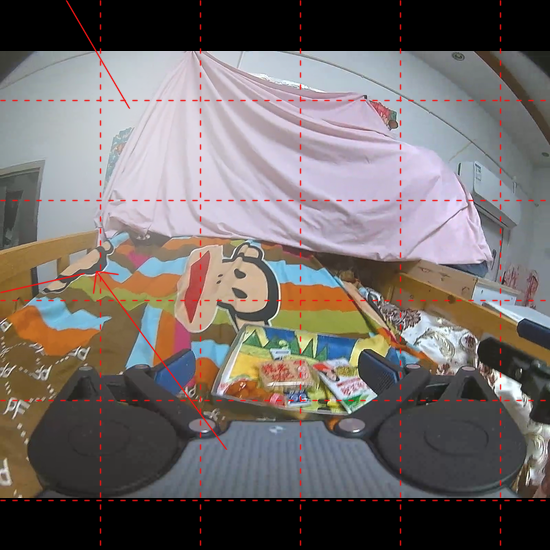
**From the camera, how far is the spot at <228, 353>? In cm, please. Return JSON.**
{"answer_cm": 48.4}

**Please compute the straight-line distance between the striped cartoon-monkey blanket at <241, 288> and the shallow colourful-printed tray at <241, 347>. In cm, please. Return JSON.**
{"answer_cm": 18.8}

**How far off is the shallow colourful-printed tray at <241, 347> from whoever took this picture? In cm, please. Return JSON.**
{"answer_cm": 55.8}

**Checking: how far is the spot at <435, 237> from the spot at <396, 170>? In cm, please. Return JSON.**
{"answer_cm": 28.3}

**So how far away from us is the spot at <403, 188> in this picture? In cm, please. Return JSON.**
{"answer_cm": 79.0}

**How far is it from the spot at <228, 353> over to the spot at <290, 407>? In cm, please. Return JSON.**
{"answer_cm": 17.6}

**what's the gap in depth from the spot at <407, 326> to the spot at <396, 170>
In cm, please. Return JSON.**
{"answer_cm": 12.8}

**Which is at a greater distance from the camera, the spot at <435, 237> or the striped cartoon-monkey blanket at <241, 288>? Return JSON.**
{"answer": "spot at <435, 237>"}

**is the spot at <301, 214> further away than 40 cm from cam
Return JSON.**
{"answer": true}

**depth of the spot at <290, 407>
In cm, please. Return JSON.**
{"answer_cm": 36.2}

